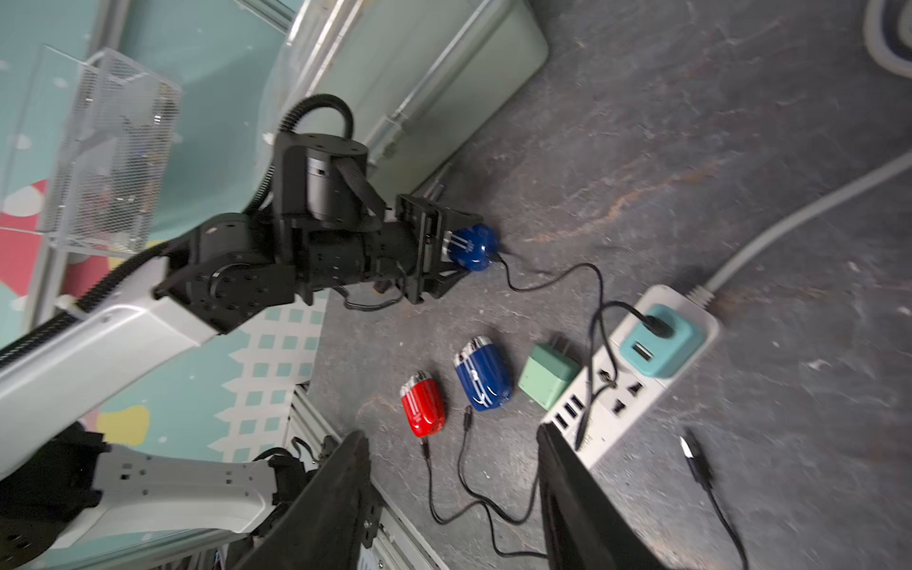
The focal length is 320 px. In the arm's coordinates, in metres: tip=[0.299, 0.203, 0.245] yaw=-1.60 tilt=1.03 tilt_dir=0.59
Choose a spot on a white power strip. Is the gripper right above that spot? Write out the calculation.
White power strip: at (625, 402)
Where the gripper would land: (656, 413)
Error right in the image ≈ -0.013 m
Error up in the image ≈ 0.009 m
Image right, in the arm's axes = (cos(yaw), sin(yaw)) = (cos(-1.60), sin(-1.60)) = (-0.029, -1.000)
Image up, in the arm's axes = (-sin(yaw), cos(yaw)) = (1.000, -0.029)
Move = error right × image right + error up × image up = -0.013 × (-0.029, -1.000) + 0.009 × (1.000, -0.029) = (0.009, 0.013) m
Target = tip + move = (0.299, 0.203) + (0.009, 0.013) = (0.308, 0.216) m
Length of the move = √(0.009² + 0.013²) = 0.016 m
Lined up (within 0.02 m)? 0.016 < 0.02, so yes
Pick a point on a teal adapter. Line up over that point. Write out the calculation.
Teal adapter: at (653, 355)
Where the gripper would land: (656, 413)
Error right in the image ≈ 0.022 m
Error up in the image ≈ 0.038 m
Image right, in the arm's axes = (cos(yaw), sin(yaw)) = (cos(-1.60), sin(-1.60)) = (-0.029, -1.000)
Image up, in the arm's axes = (-sin(yaw), cos(yaw)) = (1.000, -0.029)
Move = error right × image right + error up × image up = 0.022 × (-0.029, -1.000) + 0.038 × (1.000, -0.029) = (0.037, -0.023) m
Target = tip + move = (0.299, 0.203) + (0.037, -0.023) = (0.336, 0.180) m
Length of the move = √(0.037² + (-0.023)²) = 0.044 m
Lined up before moving (within 0.02 m)? 0.044 ≥ 0.02, so no
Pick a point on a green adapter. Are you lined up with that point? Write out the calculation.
Green adapter: at (549, 373)
Where the gripper would land: (656, 413)
Error right in the image ≈ -0.076 m
Error up in the image ≈ 0.031 m
Image right, in the arm's axes = (cos(yaw), sin(yaw)) = (cos(-1.60), sin(-1.60)) = (-0.029, -1.000)
Image up, in the arm's axes = (-sin(yaw), cos(yaw)) = (1.000, -0.029)
Move = error right × image right + error up × image up = -0.076 × (-0.029, -1.000) + 0.031 × (1.000, -0.029) = (0.033, 0.075) m
Target = tip + move = (0.299, 0.203) + (0.033, 0.075) = (0.332, 0.278) m
Length of the move = √(0.033² + 0.075²) = 0.082 m
Lined up (within 0.02 m)? 0.082 ≥ 0.02, so no
